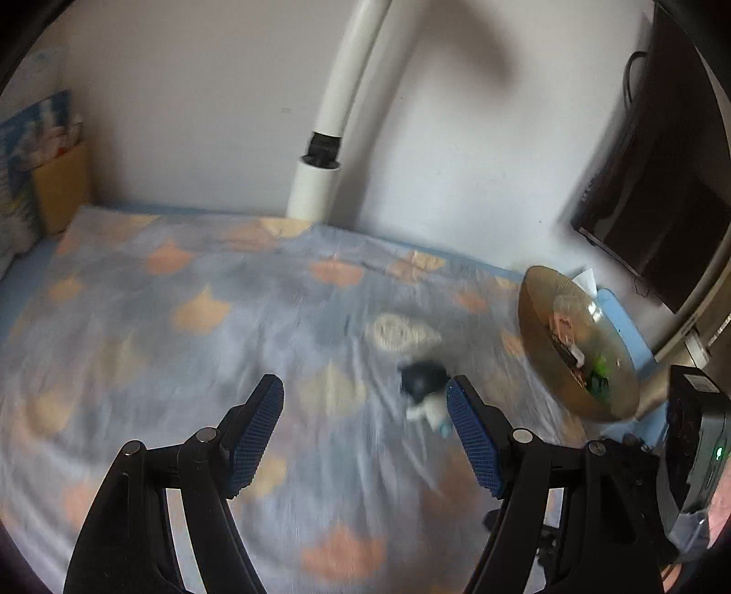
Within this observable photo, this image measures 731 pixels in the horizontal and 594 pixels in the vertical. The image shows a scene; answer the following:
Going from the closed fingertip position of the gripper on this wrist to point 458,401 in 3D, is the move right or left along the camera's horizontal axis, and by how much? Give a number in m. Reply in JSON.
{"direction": "right", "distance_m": 0.037}

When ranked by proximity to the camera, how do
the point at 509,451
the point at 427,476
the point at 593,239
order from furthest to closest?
1. the point at 593,239
2. the point at 427,476
3. the point at 509,451

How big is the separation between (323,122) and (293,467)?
290 millimetres

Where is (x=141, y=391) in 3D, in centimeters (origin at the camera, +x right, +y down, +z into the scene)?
(-17.1, 6.6, 16.2)

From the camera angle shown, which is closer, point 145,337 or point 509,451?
point 509,451

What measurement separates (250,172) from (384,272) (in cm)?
21.8

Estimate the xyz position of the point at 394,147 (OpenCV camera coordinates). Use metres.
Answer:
(0.040, -0.201, 0.315)

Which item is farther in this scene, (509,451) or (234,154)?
(234,154)

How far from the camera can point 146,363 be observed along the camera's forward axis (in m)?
0.178

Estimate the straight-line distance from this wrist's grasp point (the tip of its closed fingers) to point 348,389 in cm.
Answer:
10.4

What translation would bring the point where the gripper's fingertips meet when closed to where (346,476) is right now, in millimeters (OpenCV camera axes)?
(-11, 88, 46)

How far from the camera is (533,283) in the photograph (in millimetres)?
373

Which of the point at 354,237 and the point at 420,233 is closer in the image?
the point at 354,237

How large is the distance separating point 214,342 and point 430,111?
34.8cm

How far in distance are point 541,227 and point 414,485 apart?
1.504 feet

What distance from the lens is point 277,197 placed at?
347 mm

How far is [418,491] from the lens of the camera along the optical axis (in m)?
0.180

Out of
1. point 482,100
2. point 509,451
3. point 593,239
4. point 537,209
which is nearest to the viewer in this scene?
point 509,451

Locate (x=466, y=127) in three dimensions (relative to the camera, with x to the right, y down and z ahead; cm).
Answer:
(13.6, -23.2, 29.5)

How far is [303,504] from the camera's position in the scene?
0.153 meters

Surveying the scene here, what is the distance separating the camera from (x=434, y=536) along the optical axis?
154mm

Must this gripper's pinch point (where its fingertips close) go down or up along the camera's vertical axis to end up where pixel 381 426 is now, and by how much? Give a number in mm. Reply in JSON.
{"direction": "down", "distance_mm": 62}

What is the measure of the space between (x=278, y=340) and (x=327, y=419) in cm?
7.8

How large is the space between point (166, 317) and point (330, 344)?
0.511 ft

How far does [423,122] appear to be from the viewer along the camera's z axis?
291 mm

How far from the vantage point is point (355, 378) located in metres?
0.237

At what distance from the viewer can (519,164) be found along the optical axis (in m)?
0.332
